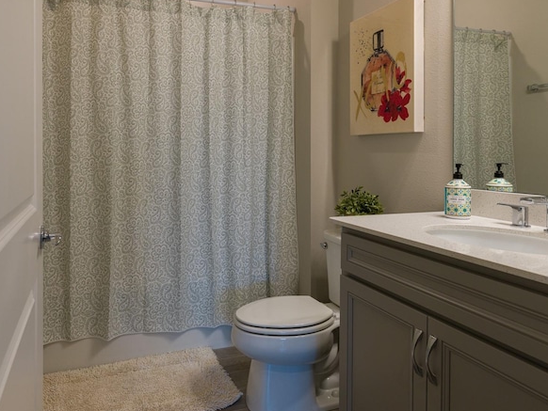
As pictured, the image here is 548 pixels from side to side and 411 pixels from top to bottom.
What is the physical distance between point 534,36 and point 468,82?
30 centimetres

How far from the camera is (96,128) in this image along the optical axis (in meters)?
2.31

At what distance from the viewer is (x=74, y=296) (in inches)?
91.5

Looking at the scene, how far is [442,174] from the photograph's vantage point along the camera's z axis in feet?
6.11

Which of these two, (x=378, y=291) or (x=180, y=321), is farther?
(x=180, y=321)

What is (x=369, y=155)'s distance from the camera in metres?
2.30

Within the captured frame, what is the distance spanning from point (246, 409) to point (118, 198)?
120cm

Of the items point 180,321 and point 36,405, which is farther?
point 180,321

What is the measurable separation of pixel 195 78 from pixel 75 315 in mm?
1390

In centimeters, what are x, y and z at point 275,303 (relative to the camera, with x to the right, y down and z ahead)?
(1, 45, 210)

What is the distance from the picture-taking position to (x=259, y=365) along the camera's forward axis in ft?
6.42

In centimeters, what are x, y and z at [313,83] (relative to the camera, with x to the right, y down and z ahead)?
(22, -69, 253)

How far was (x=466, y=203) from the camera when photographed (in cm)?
163

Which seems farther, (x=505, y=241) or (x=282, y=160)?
(x=282, y=160)

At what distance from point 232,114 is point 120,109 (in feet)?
1.91

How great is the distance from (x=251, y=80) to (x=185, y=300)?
1.28 metres

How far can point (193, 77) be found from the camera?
7.96ft

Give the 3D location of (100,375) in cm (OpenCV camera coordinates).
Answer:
(-88, 86, 230)

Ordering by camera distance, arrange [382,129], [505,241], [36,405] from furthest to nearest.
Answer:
[382,129], [505,241], [36,405]

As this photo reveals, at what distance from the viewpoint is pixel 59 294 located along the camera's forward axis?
2.32 m

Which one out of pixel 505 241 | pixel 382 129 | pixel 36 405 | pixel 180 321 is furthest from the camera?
pixel 180 321

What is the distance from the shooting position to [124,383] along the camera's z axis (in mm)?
2217

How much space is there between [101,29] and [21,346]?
1.83 m
